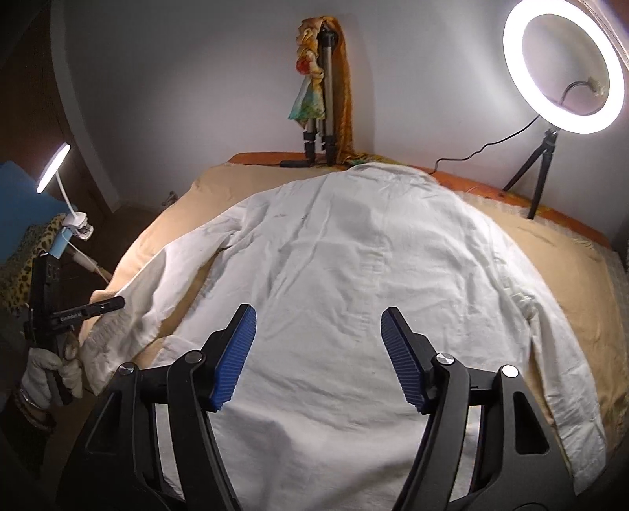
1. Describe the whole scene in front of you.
A white long-sleeved garment is spread out over a tan-covered surface, with your two gripper jaws with blue pads at the bottom of the view. Behind it, against a pale wall, are a glowing ring light on a tripod and a stand with colourful cloth hanging from it. On the left are a small lit lamp and a gloved hand near another black gripper device.
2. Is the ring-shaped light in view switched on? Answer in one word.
Yes
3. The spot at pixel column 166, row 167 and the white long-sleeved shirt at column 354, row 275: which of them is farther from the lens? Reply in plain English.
The farther one is the spot at pixel column 166, row 167.
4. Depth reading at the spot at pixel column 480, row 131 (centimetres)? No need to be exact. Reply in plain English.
Its depth is about 37 cm.
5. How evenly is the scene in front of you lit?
The lighting is uneven, with the middle and the lamps bright while the left side and lower corners are dark.
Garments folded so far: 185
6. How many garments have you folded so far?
You have folded 185 garments so far.
